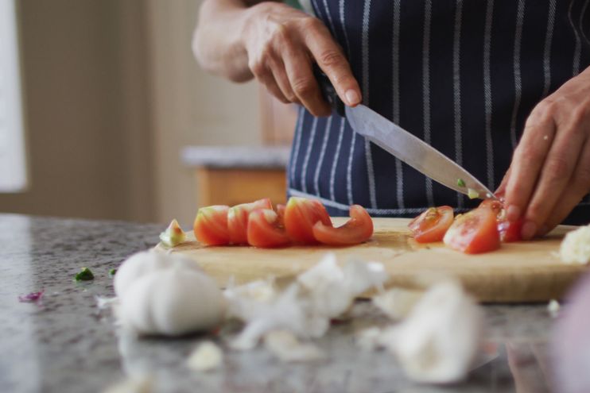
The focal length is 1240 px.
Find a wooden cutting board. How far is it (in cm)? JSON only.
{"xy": [417, 263], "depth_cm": 94.3}
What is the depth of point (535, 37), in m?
1.191
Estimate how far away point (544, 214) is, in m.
1.014
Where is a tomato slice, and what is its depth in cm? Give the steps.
Pixel: (347, 230)
Endpoints: (315, 237), (372, 221)
Size in pixels = √((372 − 315)² + (237 − 221)²) = 59 px
Physical size ≈ 5.0 cm
Distance = focal length × physical size ÷ size in pixels = 1240 × 5.0 ÷ 59 = 105.1 cm
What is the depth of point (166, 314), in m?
0.777
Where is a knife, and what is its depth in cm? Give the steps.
Pixel: (405, 144)
Endpoints: (313, 71), (494, 198)
Size in pixels = √((494 − 313)² + (198 − 71)²) = 221 px
Physical size ≈ 20.5 cm
Distance = focal length × physical size ÷ size in pixels = 1240 × 20.5 ÷ 221 = 115.0 cm
